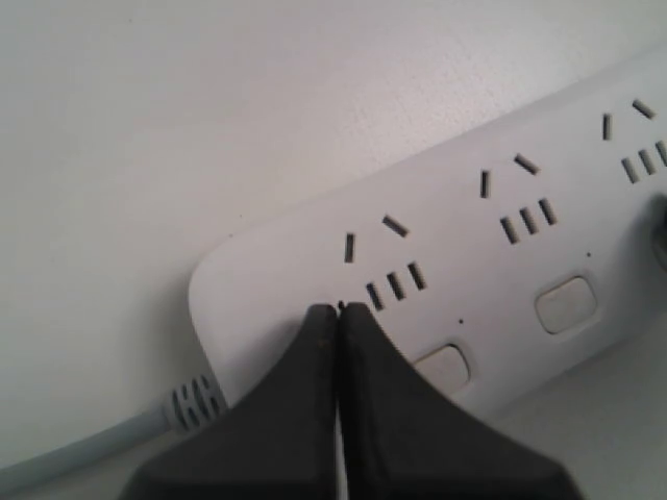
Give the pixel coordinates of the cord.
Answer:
(105,439)

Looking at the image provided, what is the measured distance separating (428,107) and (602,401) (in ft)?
0.369

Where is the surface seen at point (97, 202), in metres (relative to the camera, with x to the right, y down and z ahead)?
(-0.068, -0.007, 0.151)

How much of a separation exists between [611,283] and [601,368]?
0.042 metres

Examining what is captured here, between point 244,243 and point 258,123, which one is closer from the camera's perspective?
point 244,243

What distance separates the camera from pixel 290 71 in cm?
16.4

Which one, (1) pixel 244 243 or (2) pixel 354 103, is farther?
(2) pixel 354 103

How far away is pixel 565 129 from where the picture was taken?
0.488 feet

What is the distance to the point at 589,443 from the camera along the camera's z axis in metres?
0.169

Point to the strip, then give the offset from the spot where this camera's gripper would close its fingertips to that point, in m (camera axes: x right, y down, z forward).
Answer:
(282, 261), offset (-0.014, -0.023, 0.012)

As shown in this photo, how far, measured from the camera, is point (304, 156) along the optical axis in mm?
162

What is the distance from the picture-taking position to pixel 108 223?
15.1 centimetres

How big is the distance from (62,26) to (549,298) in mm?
161

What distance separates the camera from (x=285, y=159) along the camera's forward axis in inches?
6.32

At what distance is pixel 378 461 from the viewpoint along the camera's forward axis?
0.187ft

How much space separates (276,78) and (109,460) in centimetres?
12.0

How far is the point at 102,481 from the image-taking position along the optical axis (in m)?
0.141

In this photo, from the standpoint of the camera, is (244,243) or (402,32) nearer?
(244,243)

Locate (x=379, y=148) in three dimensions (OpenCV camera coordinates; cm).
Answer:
(1.6, -2.5, 16.6)
